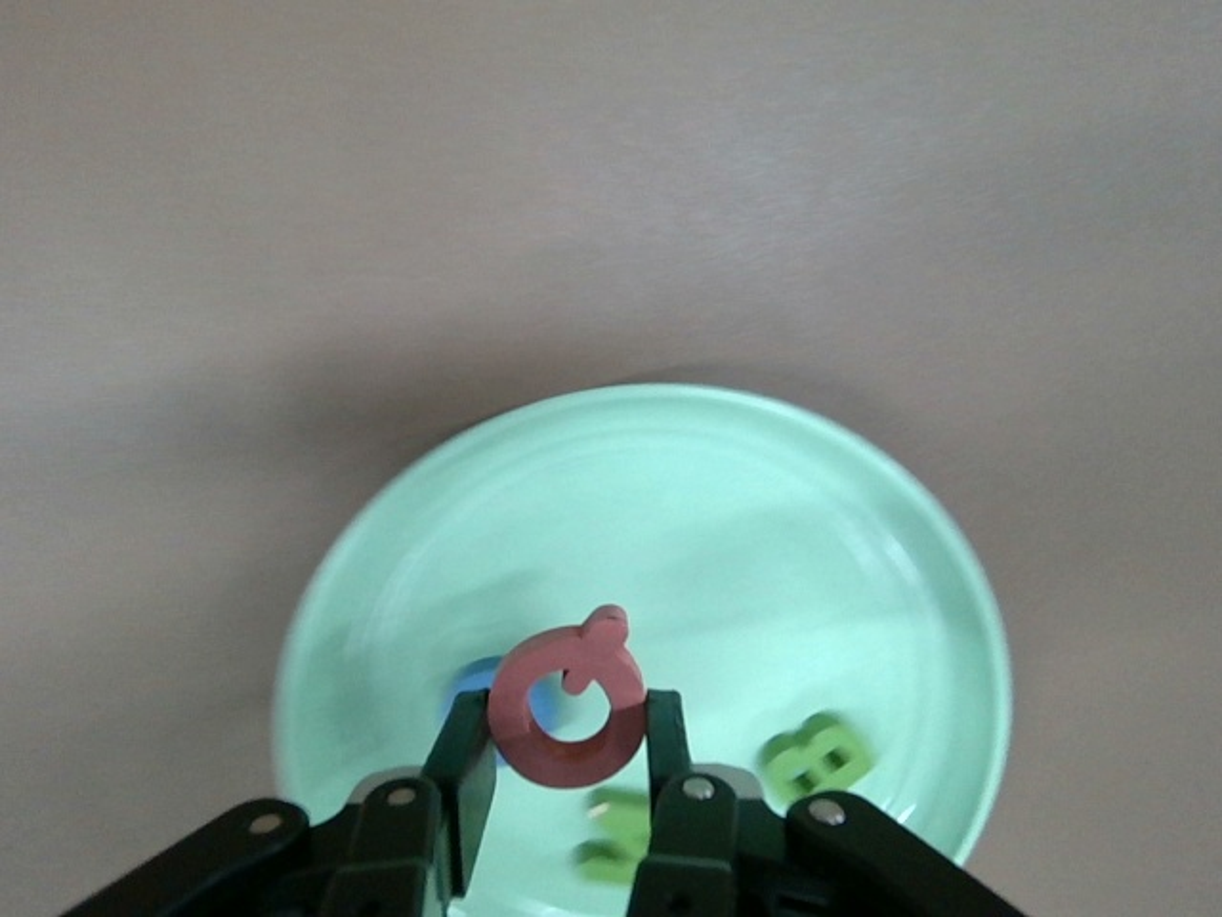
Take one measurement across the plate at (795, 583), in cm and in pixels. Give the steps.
Real size: about 18.3 cm
Edges: (308, 590), (1003, 635)
Size in the image = sqrt((1003 - 308)^2 + (635 - 590)^2) = 696 px
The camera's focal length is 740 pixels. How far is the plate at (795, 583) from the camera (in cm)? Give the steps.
Depth = focal length * real size / size in the image = 740 * 18.3 / 696 = 19.5 cm
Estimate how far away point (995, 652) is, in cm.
19.9
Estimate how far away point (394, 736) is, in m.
0.218
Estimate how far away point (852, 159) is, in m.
0.197
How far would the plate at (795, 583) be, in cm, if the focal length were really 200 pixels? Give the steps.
Depth = focal length * real size / size in the image = 200 * 18.3 / 696 = 5.3 cm
